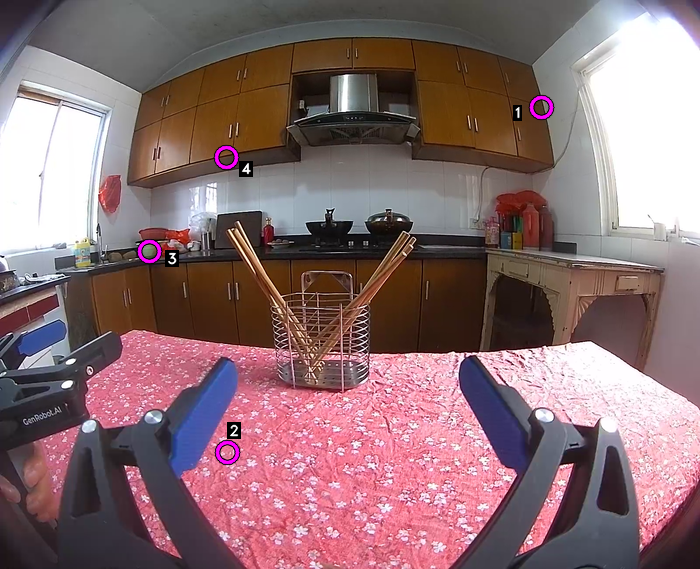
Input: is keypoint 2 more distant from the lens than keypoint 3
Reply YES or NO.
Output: NO
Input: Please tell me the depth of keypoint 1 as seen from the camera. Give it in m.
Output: 1.37 metres
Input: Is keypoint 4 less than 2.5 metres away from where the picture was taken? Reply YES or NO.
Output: YES
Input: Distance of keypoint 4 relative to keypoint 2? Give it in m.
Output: 1.95 metres
